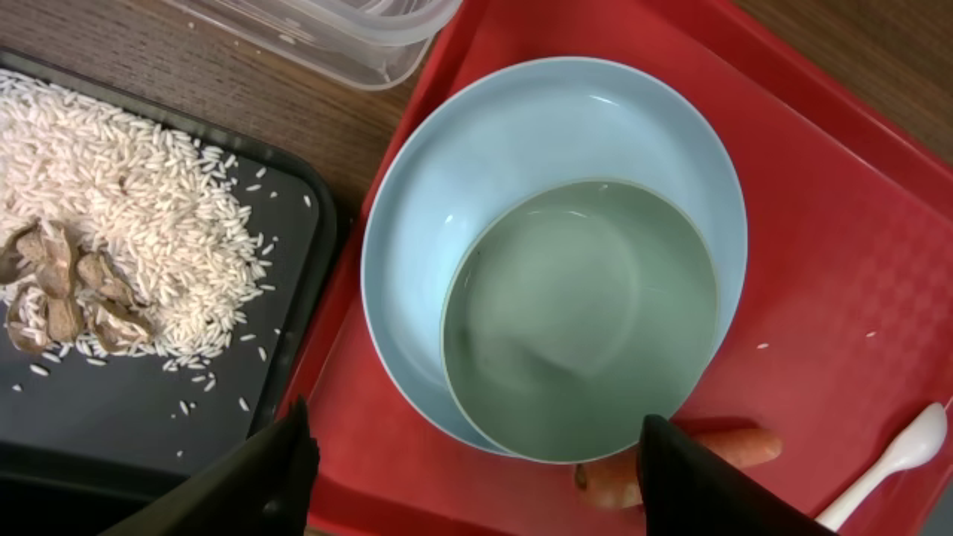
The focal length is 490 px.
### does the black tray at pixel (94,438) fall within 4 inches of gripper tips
no

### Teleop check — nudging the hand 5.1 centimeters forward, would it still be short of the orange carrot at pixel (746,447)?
yes

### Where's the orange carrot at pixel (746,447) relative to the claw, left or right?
right

